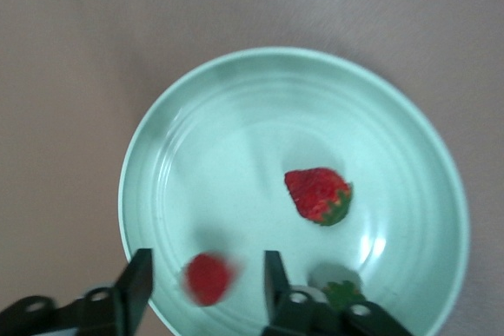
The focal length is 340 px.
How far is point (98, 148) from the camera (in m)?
0.255
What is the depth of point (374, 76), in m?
0.171
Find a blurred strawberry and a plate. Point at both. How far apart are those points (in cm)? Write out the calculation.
Blurred strawberry: at (208, 278), depth ≈ 18.9 cm
Plate: at (235, 114), depth ≈ 20.9 cm
Difference in the image plane ≈ 9.6 cm
Depth difference = 20.9 − 18.9 = 2.0 cm
Total distance = √(difference in the image plane² + depth difference²) = √(9.6² + 2.0²) = 9.8 cm
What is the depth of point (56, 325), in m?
0.106
